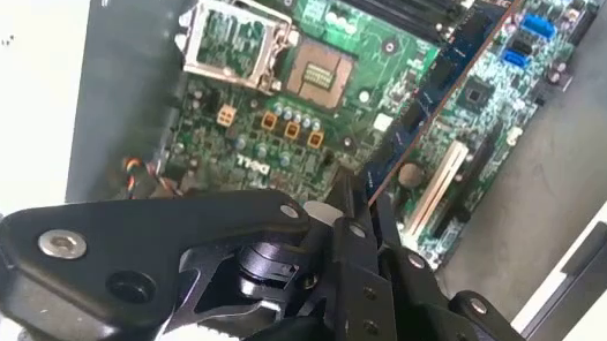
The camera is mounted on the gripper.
How wide is the processor chip seen at column 323, row 68, so I know how far to open the claw?
=> 4 cm
Distance of the processor chip seen at column 323, row 68 from the lens?
a: 17 cm
b: 32 cm
c: 120 cm
d: 62 cm
=> b
